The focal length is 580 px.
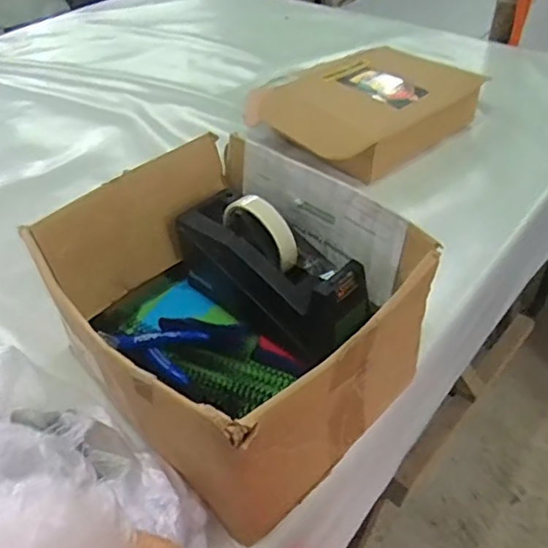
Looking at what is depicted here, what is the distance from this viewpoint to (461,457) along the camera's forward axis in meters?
1.343

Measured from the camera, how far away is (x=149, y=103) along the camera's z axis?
38.37 inches

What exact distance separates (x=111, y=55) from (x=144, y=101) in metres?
0.251

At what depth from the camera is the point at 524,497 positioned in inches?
49.92

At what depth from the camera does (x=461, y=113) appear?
91.2 cm

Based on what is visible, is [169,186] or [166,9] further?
[166,9]

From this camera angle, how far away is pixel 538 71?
1.062 m

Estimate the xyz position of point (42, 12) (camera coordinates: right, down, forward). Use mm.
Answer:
(-759, -855, 1912)

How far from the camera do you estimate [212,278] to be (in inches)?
23.47

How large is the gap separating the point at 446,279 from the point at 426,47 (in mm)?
680

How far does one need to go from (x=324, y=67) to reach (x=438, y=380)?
0.510 metres

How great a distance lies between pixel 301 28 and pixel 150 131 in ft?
1.826

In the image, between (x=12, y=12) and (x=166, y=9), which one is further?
(x=12, y=12)

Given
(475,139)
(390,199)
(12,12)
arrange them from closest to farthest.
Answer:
1. (390,199)
2. (475,139)
3. (12,12)

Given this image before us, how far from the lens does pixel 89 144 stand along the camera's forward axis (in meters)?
0.896

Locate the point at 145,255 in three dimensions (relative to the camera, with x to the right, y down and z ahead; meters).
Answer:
(-0.132, -0.019, 0.598)

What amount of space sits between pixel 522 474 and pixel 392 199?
2.785ft

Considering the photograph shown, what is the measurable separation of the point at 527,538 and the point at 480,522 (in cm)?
9.3

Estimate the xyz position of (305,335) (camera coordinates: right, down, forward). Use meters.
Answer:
(0.029, 0.056, 0.530)

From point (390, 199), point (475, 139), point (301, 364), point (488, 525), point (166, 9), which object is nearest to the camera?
point (301, 364)

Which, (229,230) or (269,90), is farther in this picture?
(269,90)

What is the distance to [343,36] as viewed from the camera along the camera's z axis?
4.125 feet

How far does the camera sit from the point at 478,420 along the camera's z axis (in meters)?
1.401
